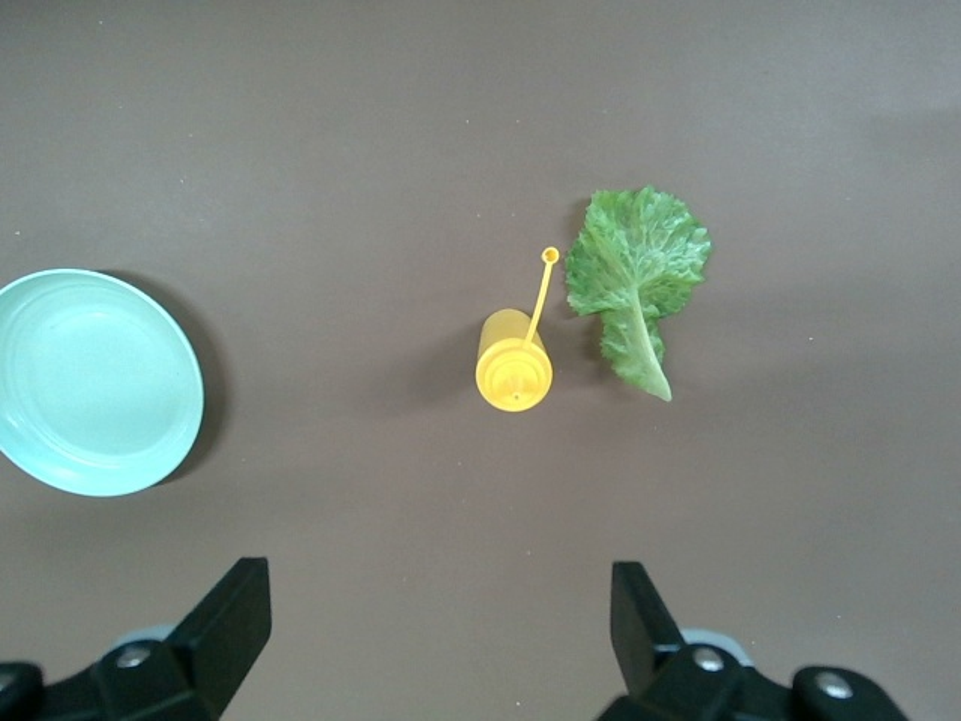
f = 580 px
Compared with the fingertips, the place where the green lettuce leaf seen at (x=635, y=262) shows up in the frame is higher.
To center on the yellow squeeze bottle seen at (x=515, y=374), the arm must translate right.
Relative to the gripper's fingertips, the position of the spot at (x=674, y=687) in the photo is lower.
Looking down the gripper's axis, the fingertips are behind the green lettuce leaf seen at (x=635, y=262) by 31.4 centimetres.
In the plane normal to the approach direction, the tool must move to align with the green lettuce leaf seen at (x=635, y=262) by 13.5 centimetres to the right and 10.5 centimetres up.
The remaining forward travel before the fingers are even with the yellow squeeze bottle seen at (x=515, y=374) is 19.1 centimetres.
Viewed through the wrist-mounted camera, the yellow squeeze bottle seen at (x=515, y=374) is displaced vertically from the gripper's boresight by 3.1 centimetres up.
